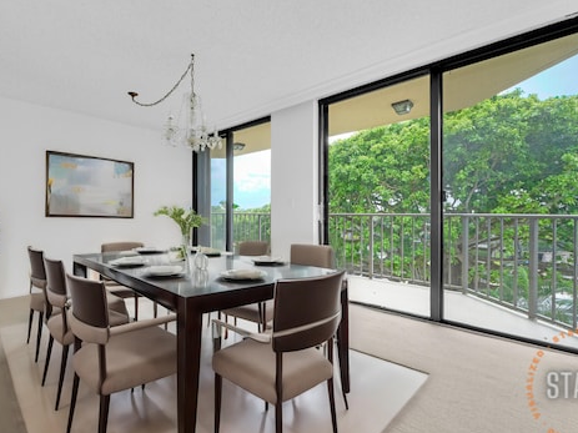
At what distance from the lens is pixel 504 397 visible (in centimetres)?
200

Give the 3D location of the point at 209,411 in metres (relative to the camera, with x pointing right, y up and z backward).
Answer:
(-0.44, -1.06, -1.80)

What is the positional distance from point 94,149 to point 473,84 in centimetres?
484

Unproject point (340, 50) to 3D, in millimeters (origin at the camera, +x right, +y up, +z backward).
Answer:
(451, 1496, -2902)

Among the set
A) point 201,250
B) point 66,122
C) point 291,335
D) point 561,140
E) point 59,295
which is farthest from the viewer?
point 66,122

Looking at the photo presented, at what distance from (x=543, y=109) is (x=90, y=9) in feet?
11.7

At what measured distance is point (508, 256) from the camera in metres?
3.31

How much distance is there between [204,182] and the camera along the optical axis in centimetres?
582

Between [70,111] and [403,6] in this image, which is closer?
[403,6]

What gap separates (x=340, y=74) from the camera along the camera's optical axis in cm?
339

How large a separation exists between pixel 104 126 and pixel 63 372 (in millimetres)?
4051

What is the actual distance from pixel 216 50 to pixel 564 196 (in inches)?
123

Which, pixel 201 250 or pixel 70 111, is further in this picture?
pixel 70 111

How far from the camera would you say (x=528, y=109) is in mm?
2792

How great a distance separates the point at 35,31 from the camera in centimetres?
243

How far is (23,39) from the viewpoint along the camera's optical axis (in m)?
2.53

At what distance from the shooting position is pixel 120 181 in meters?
4.89

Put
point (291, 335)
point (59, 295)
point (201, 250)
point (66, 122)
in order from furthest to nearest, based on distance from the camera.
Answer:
point (66, 122) → point (201, 250) → point (59, 295) → point (291, 335)

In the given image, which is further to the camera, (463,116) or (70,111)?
(70,111)

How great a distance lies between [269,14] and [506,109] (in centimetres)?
216

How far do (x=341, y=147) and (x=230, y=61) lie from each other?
228cm

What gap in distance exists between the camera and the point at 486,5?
2312 millimetres

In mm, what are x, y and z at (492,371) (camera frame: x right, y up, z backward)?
(1357, -1035, -2308)
